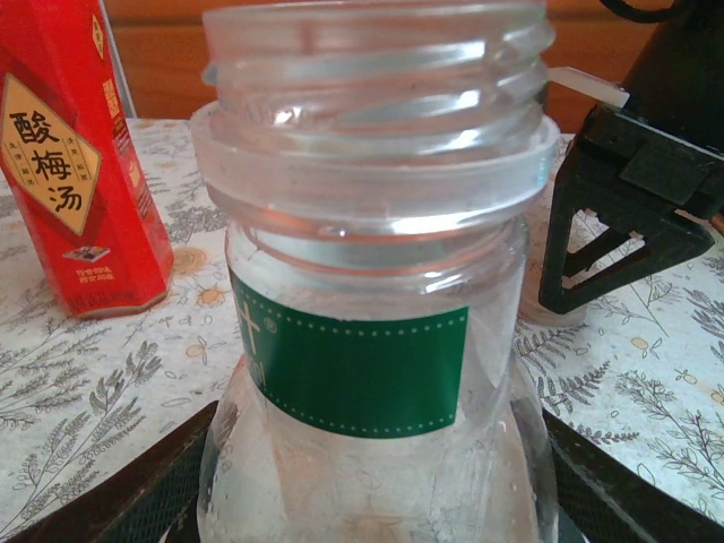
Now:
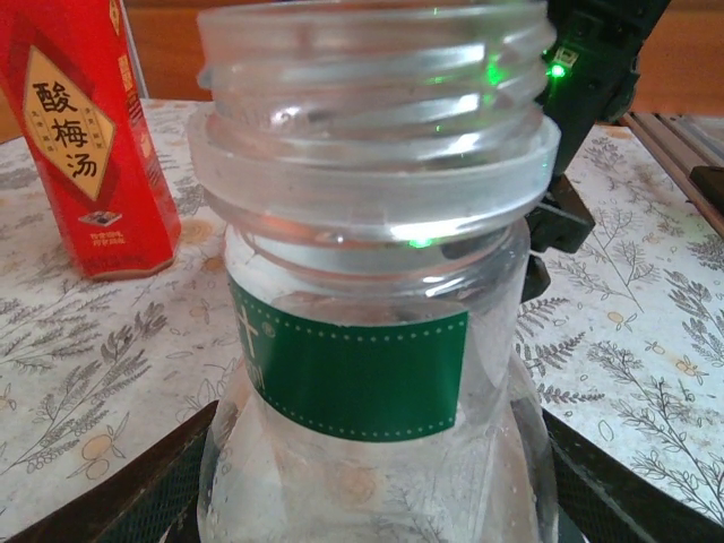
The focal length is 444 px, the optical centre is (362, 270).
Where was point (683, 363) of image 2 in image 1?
[718, 394]
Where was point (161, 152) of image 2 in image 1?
[150, 174]
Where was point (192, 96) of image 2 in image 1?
[182, 115]
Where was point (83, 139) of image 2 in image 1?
[66, 171]
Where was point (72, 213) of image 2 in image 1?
[56, 249]
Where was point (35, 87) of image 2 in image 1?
[12, 117]
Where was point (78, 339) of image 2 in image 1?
[64, 388]
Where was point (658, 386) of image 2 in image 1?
[696, 421]
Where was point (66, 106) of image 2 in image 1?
[46, 137]
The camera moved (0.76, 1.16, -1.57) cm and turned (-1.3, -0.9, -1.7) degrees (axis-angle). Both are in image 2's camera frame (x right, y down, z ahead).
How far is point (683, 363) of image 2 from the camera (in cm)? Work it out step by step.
In image 1: (718, 394)
Lens distortion: small
With the camera's turn undone = (718, 394) rotated by (1.3, 0.9, 1.7) degrees = (724, 395)
Disparity in x = 724 − 683 = 41 px
Pixels from centre = 724 − 362 = 362 px
Depth = (focal length × move right − pixels from centre × move ahead) ÷ disparity = (444 × 0.76 − 362 × (-1.57)) ÷ 41 = (337.44 − (-568.34)) ÷ 41 = 905.78 ÷ 41 = 22.1 cm
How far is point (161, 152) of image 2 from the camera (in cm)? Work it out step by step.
In image 1: (150, 174)
Lens distortion: small
With the camera's turn undone = (150, 174) rotated by (1.3, 0.9, 1.7) degrees = (160, 158)
Disparity in y = 158 − 152 = 6 px, too small to triangulate
Estimated depth ≈ 46.9 cm
